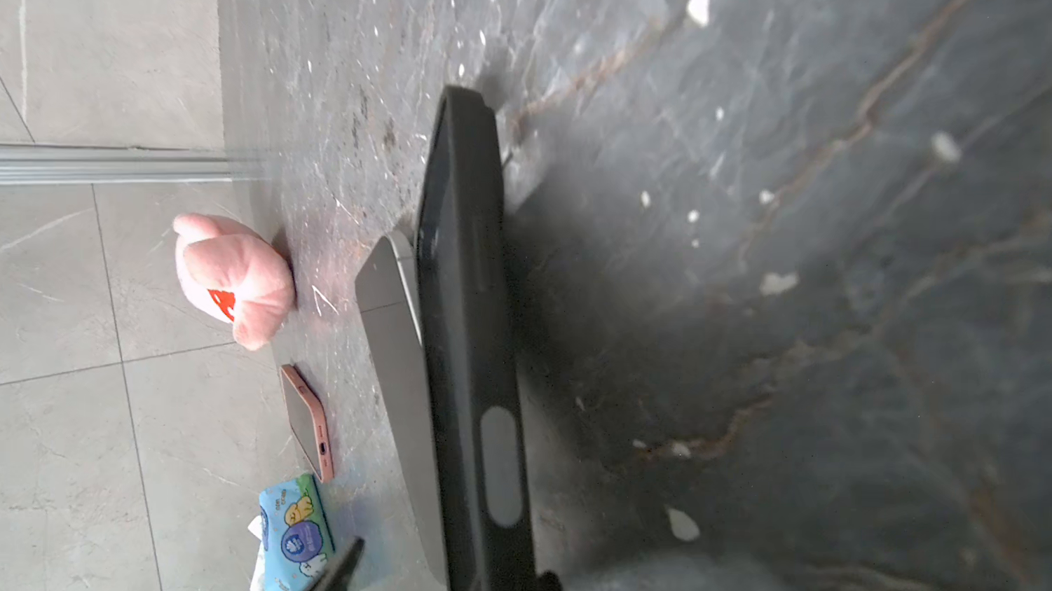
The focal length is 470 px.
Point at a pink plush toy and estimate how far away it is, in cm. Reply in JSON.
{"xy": [237, 282], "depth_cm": 38.7}
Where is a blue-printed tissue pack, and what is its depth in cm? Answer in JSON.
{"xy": [298, 545], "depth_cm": 48.2}
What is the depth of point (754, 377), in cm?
8.3
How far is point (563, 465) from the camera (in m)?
0.135
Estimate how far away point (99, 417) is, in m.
0.606
